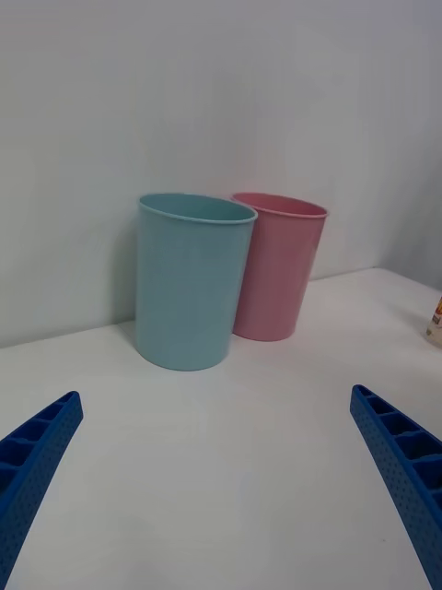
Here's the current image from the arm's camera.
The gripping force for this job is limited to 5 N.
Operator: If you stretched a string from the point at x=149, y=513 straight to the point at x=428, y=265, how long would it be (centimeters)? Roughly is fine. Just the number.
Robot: 120
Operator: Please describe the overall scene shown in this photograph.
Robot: Two round, tapered containers, one light blue and one pink, stand close together on a white surface in front of a pale wall. Two blue gripper fingers extend into the view from the lower left and lower right. Part of another object is visible at the right edge.
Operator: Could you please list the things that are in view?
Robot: Light blue container, pink container, blue gripper fingers, white surface, pale wall, partly visible object at right.
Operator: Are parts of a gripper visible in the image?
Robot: Yes, they are.
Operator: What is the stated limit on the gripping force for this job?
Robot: The gripping force is limited to 5 N.
